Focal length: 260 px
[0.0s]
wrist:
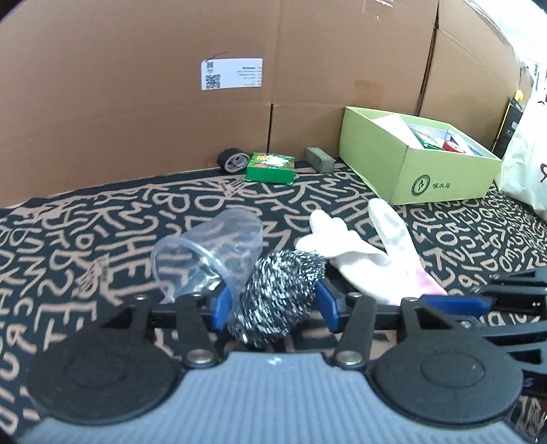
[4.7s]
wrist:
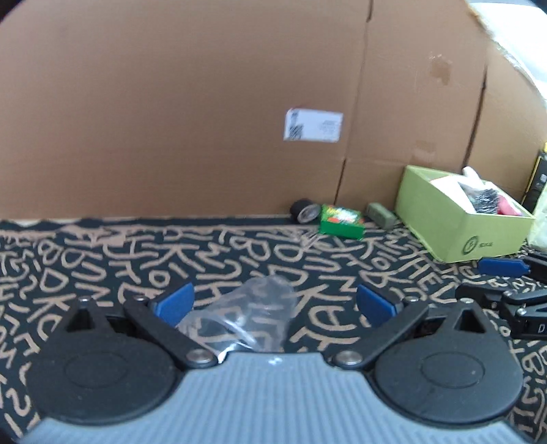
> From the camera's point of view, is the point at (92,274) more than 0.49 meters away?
No
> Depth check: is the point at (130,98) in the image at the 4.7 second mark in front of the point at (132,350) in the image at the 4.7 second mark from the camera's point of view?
No
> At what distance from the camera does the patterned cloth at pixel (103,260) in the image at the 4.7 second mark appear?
About 0.228 meters from the camera.
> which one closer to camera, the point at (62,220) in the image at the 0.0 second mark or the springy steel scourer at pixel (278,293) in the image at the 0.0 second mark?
The closer one is the springy steel scourer at pixel (278,293) in the image at the 0.0 second mark.
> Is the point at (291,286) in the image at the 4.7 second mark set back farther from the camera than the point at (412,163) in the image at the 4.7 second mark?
No
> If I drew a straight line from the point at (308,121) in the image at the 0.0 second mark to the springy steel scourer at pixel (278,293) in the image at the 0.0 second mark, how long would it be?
It's about 0.308 meters.
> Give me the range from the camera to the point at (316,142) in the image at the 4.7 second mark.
Maybe 0.331 meters.
